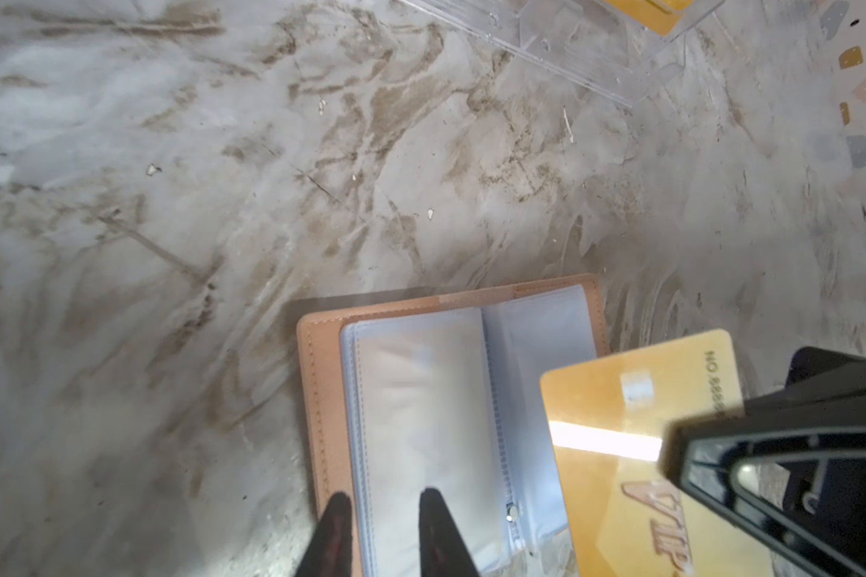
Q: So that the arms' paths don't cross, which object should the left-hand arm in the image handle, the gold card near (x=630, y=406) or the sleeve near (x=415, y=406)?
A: the sleeve
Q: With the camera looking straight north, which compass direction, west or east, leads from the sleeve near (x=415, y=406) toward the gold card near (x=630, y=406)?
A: east
